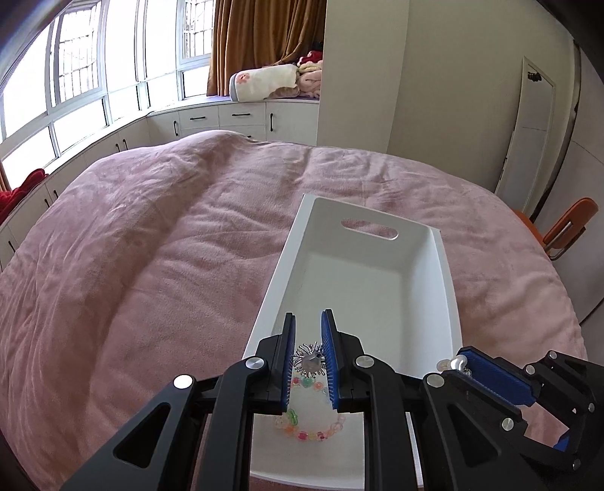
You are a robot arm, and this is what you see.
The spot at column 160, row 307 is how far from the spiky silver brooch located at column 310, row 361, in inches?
8.9 in
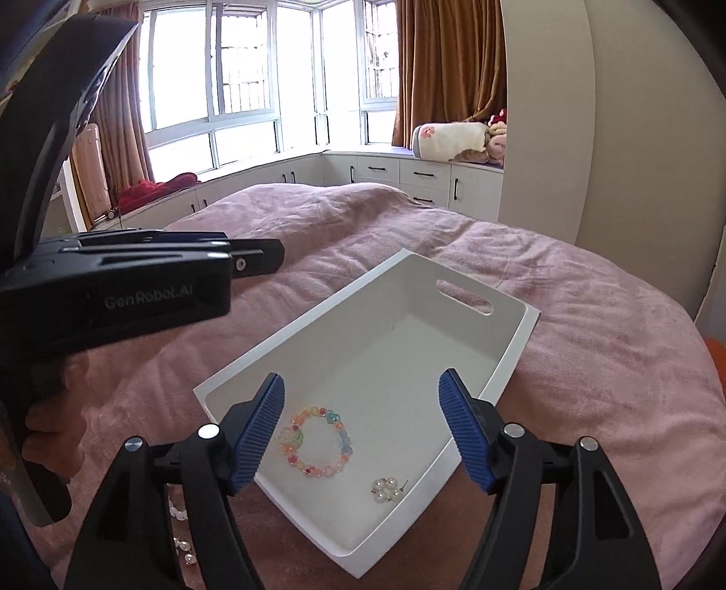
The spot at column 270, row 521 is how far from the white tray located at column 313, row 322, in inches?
7.7 in
